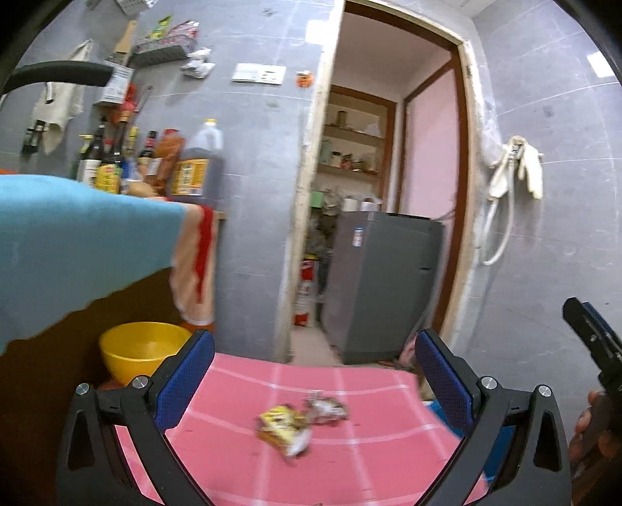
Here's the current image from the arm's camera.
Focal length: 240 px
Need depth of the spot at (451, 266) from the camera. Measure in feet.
The z-distance from the camera to the spot at (451, 266) is 3.0 ft.
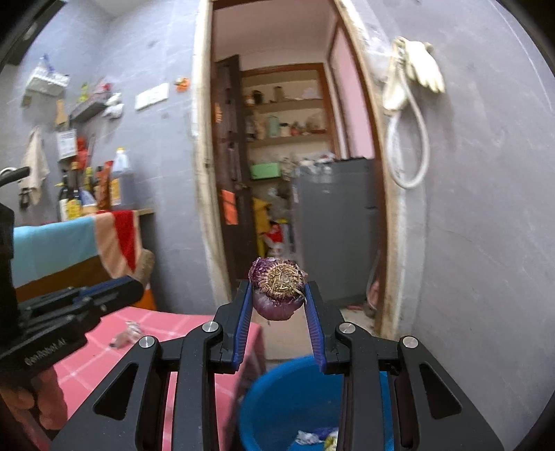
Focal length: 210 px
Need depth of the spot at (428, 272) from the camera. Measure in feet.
The z-distance from the camera to the spot at (428, 272) is 2.2 ft.
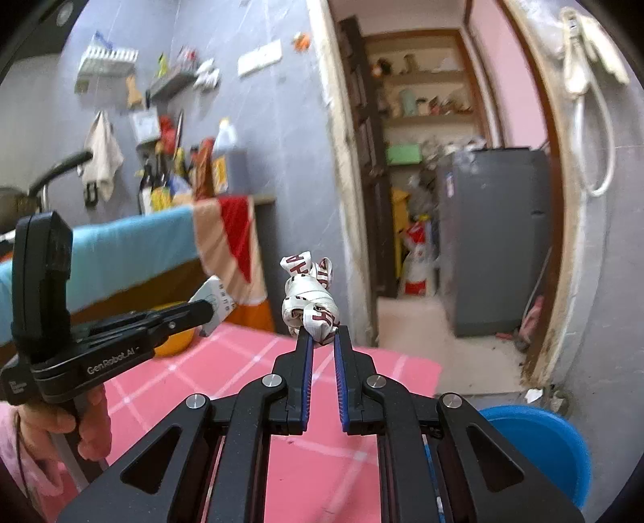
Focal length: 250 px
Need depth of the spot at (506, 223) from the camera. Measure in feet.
The z-distance from the camera to the spot at (506, 223) is 2.6 ft.
